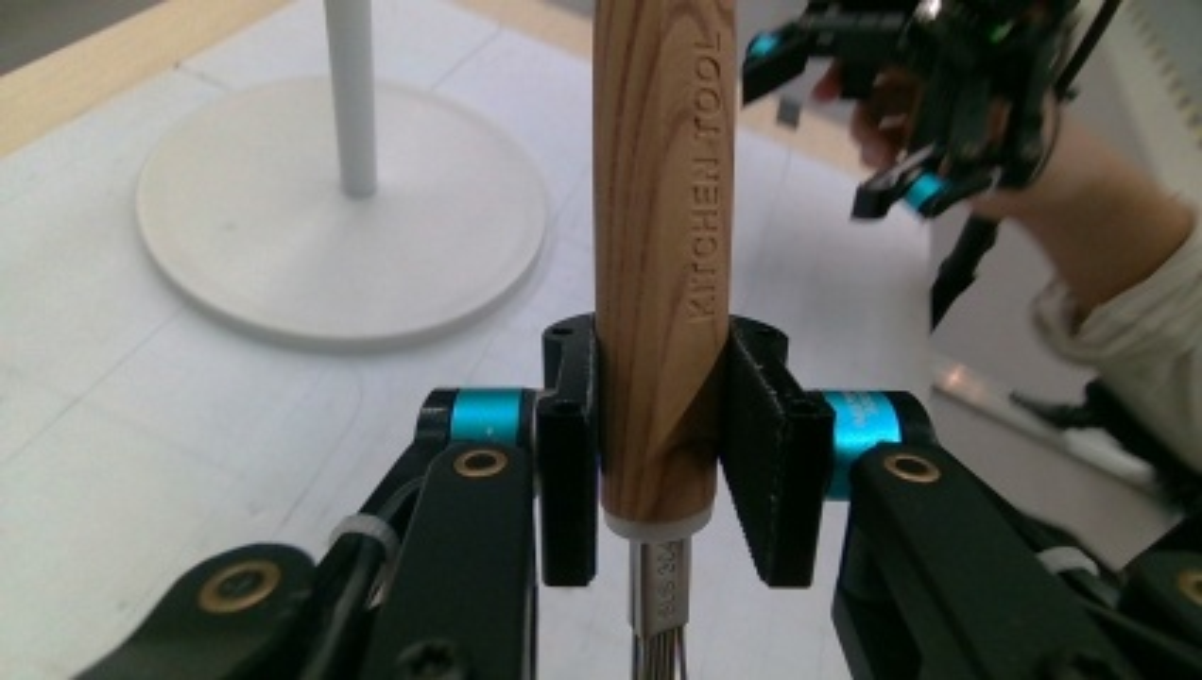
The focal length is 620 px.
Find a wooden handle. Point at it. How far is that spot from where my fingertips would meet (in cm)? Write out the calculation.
Where the fingertips would meet: at (653, 381), depth ~ 11.4 cm
Wooden handle: at (664, 38), depth ~ 7.6 cm
Ahead = object depth - fingertip depth = 7.6 - 11.4 = -3.8 cm
Right of the fingertips ~ -0.2 cm
Down from the fingertips ~ -4.5 cm
Total distance = sqrt(ahead**2 + right**2 + down**2) = sqrt((-3.8)**2 + (-0.2)**2 + (-4.5)**2) = 5.9 cm
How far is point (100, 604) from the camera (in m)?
0.21
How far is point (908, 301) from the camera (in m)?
0.42
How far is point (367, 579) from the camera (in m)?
0.06
